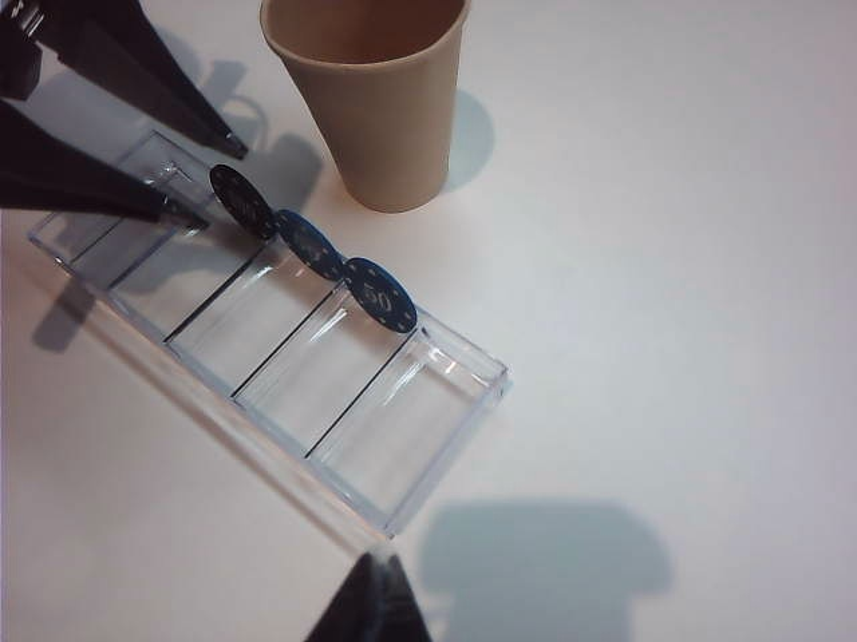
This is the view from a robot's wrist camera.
<question>From the jaws, how far left or right is the blue chip near (376, 290)? In millimetres, please. Reply in plain English.</question>
<answer>That's 18 mm to the left.</answer>
<question>From the jaws, how far left or right is the tan paper cup? In millimetres, please. Reply in plain English.</question>
<answer>That's 40 mm to the left.</answer>
<question>How much distance separates the camera from the tan paper cup? In millimetres, please. Reply in plain English.</question>
<answer>It's roughly 253 mm from the lens.</answer>
